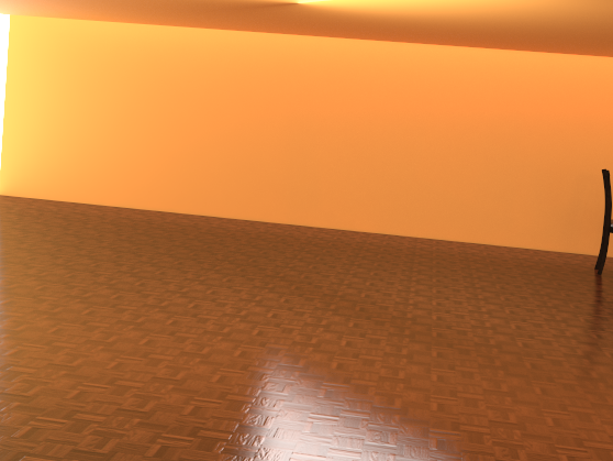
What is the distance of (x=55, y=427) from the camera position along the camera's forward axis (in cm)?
310

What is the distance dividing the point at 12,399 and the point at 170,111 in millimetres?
6027

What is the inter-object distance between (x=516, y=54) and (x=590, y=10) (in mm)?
3510

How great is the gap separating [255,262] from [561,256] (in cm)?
308

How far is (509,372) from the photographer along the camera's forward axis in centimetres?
433

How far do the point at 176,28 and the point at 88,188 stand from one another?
1.75 meters

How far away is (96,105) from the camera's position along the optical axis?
9184mm

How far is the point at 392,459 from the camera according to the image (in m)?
3.10

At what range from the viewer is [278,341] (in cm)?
450

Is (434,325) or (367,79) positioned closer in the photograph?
(434,325)

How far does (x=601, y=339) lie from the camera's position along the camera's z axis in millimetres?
5192

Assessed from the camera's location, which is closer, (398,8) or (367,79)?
(398,8)

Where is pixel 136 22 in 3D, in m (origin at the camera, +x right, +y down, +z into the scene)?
(-1.50, -1.84, 8.49)

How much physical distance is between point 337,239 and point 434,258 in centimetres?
97

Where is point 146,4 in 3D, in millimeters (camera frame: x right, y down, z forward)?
(-1134, -1597, 6802)

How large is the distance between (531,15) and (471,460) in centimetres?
326

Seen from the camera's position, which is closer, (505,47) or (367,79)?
(505,47)

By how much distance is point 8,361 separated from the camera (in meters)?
3.77

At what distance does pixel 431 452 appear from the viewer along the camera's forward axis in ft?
10.5

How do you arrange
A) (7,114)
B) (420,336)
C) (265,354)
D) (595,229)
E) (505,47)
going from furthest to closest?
(7,114) → (595,229) → (505,47) → (420,336) → (265,354)

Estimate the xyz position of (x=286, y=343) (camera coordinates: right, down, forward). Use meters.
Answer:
(-0.09, 0.51, 4.47)

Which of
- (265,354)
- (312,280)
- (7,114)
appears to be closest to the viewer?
(265,354)

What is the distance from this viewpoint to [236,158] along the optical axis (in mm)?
9069
